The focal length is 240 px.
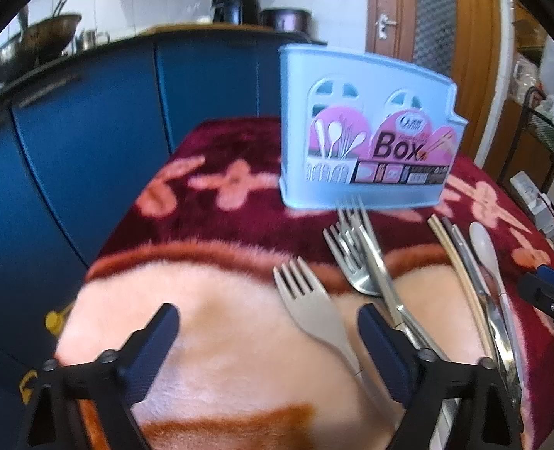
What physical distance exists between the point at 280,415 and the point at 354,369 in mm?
44

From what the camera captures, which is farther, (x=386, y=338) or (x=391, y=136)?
(x=391, y=136)

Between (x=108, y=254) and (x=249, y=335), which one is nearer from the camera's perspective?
(x=249, y=335)

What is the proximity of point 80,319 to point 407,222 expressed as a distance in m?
0.281

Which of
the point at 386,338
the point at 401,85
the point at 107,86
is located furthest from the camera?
the point at 107,86

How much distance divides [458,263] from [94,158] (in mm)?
653

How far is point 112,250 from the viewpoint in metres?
0.162

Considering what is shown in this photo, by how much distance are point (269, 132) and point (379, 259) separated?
0.296 m

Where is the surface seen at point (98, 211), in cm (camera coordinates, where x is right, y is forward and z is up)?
(-44.0, 47.1, 4.1)

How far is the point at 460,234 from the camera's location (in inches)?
6.89

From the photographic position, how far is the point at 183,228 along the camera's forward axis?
0.605 feet

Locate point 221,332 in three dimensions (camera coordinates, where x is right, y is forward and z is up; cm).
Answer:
(-3.0, 11.8, -5.9)

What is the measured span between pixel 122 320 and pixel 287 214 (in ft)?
0.507

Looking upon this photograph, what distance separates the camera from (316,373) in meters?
0.102

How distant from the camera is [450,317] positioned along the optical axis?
0.120 meters

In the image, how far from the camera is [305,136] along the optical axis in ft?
0.581

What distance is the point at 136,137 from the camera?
0.504m

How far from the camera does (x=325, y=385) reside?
97 millimetres

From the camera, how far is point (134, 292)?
133 mm

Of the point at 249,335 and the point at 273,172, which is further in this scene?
the point at 273,172

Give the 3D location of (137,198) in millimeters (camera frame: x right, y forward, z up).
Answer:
(-151, 227, 30)

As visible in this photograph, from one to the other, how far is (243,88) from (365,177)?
79.4 centimetres

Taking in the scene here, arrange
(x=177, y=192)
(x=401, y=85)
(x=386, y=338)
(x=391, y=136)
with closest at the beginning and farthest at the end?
(x=386, y=338), (x=401, y=85), (x=391, y=136), (x=177, y=192)
